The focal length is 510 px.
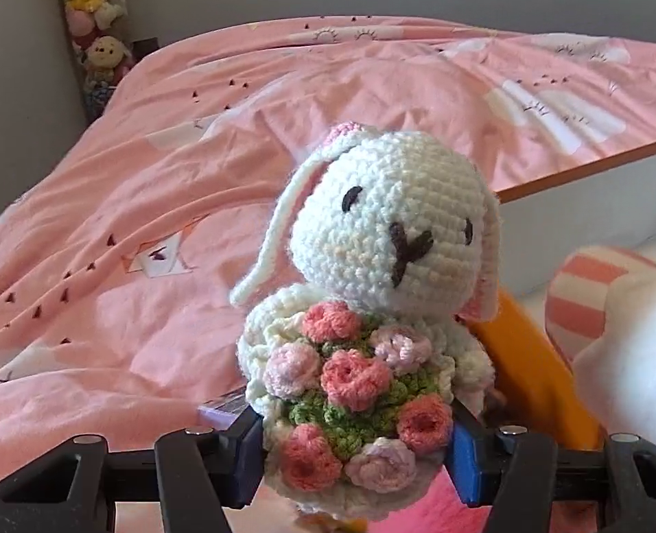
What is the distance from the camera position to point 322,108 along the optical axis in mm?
696

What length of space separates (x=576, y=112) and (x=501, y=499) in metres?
0.802

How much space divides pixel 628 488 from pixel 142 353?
0.434 m

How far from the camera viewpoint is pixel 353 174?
13.0 centimetres

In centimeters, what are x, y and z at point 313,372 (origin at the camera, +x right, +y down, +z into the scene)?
(-0.4, 2.6, 12.6)

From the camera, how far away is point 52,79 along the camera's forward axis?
1.773 m

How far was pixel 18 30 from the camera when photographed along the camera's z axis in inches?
59.87

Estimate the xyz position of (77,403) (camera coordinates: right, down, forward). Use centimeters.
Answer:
(-16.6, 8.8, 30.1)

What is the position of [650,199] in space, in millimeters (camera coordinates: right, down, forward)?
(332, -73, 453)

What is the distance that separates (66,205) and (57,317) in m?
0.209

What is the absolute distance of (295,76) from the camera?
0.751 meters

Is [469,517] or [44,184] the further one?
[44,184]

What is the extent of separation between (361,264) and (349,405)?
0.112 ft

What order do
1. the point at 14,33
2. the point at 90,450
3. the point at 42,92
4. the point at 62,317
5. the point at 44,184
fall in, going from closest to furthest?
the point at 90,450 → the point at 62,317 → the point at 44,184 → the point at 14,33 → the point at 42,92

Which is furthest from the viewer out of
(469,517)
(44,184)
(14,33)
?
(14,33)

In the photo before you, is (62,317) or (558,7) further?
(558,7)

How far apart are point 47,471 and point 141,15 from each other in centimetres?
233.0

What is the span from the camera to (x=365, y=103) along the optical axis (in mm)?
704

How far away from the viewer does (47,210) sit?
23.43 inches

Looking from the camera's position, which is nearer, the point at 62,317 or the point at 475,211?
the point at 475,211

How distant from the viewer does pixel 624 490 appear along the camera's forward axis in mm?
66

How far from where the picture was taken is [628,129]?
685mm

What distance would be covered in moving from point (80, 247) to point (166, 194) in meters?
0.123
